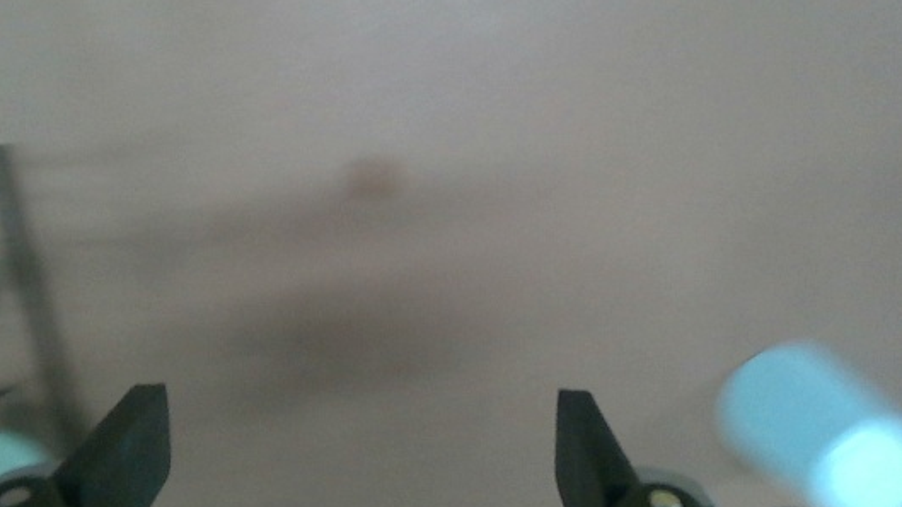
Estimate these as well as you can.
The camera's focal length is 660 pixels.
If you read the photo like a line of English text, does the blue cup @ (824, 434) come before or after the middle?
After

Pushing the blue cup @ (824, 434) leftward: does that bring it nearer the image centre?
Yes

